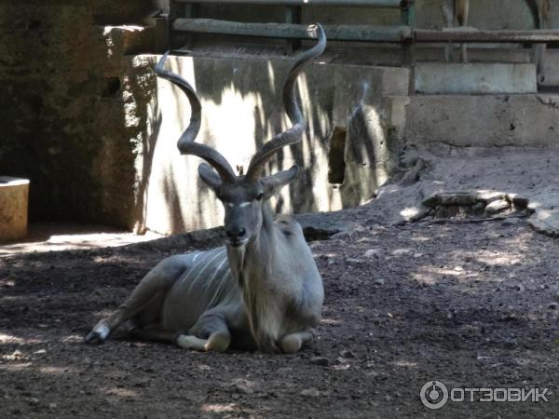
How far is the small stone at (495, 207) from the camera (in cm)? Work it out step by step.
Edge pixels: (485, 212), (507, 201)
Physical size ~ 16.7 cm
Size in pixels = sqrt((507 - 485)**2 + (212 - 201)**2) = 25 px
Focal length ~ 2260 px
Distance from the camera = focal length * physical size / size in pixels = 2260 * 16.7 / 25 = 1509.7 cm
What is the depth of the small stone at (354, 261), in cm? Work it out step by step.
Edge pixels: (345, 260), (363, 262)
Physical size ~ 11.0 cm
Size in pixels = sqrt((363 - 345)**2 + (262 - 260)**2) = 18 px
Distance from the camera = focal length * physical size / size in pixels = 2260 * 11.0 / 18 = 1381.1 cm
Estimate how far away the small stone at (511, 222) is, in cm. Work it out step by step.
Edge pixels: (501, 222), (519, 220)
Physical size ~ 12.2 cm
Size in pixels = sqrt((519 - 501)**2 + (222 - 220)**2) = 18 px
Distance from the camera = focal length * physical size / size in pixels = 2260 * 12.2 / 18 = 1531.8 cm
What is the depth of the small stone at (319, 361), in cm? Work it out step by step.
Edge pixels: (310, 360), (329, 362)
Physical size ~ 8.5 cm
Size in pixels = sqrt((329 - 310)**2 + (362 - 360)**2) = 19 px
Distance from the camera = focal length * physical size / size in pixels = 2260 * 8.5 / 19 = 1011.1 cm
